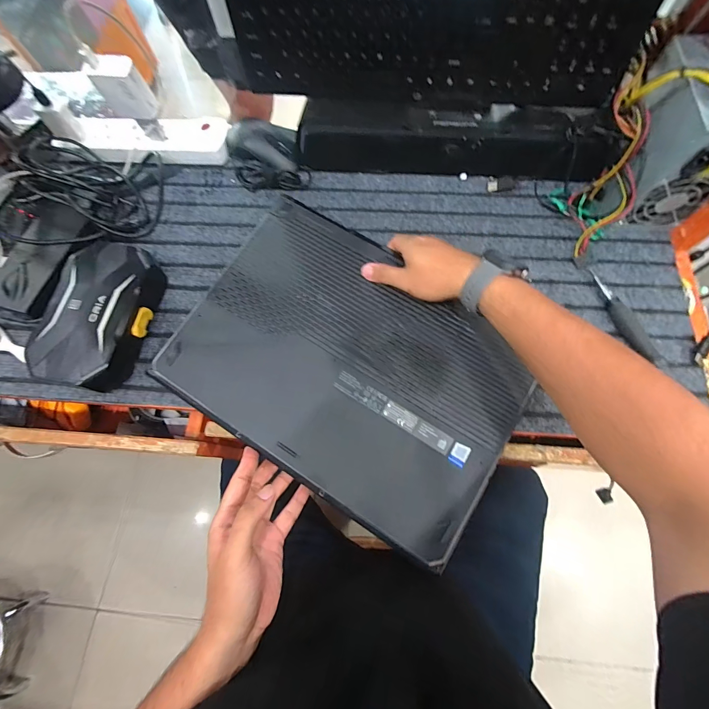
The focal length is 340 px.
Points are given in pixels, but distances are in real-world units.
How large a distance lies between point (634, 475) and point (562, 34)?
43.7 centimetres

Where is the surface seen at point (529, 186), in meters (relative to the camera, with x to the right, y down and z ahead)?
(0.255, -0.245, 0.499)

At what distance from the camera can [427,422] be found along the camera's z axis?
0.38 m

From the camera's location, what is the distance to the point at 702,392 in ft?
1.33

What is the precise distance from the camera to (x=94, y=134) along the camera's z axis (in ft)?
1.68

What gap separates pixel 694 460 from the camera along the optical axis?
21.4 centimetres

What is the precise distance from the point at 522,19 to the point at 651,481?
448mm

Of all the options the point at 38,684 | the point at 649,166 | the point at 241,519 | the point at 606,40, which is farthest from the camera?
the point at 38,684

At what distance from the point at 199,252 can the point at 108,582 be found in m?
1.14

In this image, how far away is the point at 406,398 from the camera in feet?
1.26

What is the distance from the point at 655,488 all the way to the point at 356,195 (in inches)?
18.67

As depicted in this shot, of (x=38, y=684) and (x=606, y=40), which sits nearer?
(x=606, y=40)

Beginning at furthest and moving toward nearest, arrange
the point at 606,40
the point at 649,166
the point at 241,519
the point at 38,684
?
the point at 38,684 > the point at 649,166 > the point at 606,40 > the point at 241,519

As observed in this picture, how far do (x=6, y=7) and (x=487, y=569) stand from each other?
6.499 feet

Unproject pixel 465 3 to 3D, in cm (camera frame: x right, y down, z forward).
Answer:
(11.3, -35.5, 34.7)

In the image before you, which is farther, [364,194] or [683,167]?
[364,194]

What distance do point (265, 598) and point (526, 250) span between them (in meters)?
0.51

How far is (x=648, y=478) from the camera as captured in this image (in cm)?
23.7

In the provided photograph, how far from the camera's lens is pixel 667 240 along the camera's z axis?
46.6 cm

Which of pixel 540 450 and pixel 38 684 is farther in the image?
pixel 38 684

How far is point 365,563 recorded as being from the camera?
43.4 centimetres

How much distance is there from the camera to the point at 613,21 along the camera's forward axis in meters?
0.34

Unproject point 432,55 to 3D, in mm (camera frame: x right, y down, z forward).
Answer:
(89, -342, 392)
